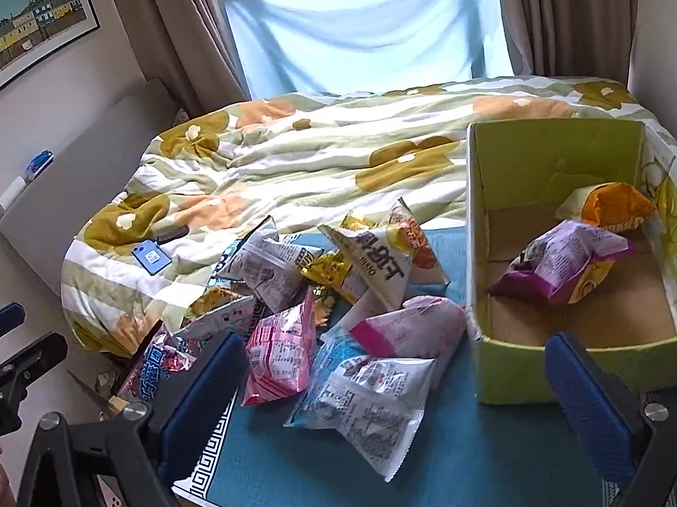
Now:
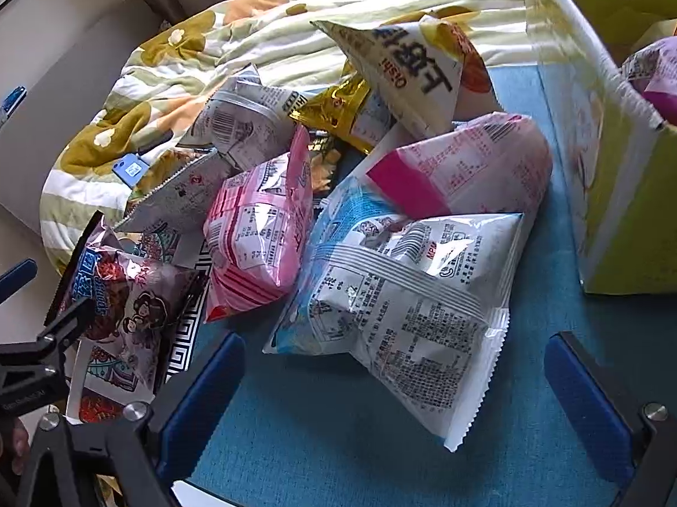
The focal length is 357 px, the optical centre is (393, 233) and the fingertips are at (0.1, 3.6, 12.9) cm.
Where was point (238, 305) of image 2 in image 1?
[267, 397]
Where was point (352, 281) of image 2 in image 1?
[338, 393]
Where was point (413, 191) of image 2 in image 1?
[375, 342]
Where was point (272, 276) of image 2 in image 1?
[294, 386]
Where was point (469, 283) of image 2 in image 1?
[400, 396]
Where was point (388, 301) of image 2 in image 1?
[356, 404]
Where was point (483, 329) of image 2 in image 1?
[408, 420]
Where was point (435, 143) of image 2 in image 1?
[388, 316]
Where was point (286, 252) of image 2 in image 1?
[302, 371]
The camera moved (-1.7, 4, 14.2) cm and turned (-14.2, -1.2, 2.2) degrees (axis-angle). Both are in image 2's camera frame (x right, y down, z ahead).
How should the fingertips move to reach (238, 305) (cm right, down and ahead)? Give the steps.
Same point in image 1: (267, 397)
Lens distortion: too large to triangulate
Depth by eye ≈ 18.9 cm
Right of the camera ≈ -8.9 cm
Down from the camera ≈ 4.1 cm
Offset = (right, down, depth) - fingertips = (-8.9, 4.1, 18.9) - (0.1, 3.6, 12.9) = (-9.0, 0.5, 6.0) cm
If I closed now, would that point be between the fingertips? no
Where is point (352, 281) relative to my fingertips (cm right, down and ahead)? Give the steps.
Same point in image 1: (338, 393)
Lens distortion: too large to triangulate
Depth by eye ≈ 13.6 cm
Right of the camera = (x - centre x) × depth / focal length = (352 - 393) × 13.6 / 357 = -1.6 cm
Down from the camera = (y - centre y) × depth / focal length = (281 - 233) × 13.6 / 357 = 1.8 cm
Offset = (right, down, depth) - fingertips = (-1.6, 1.8, 13.6) - (0.1, 3.6, 12.9) = (-1.7, -1.8, 0.7) cm
If I closed now, would that point be between the fingertips? maybe
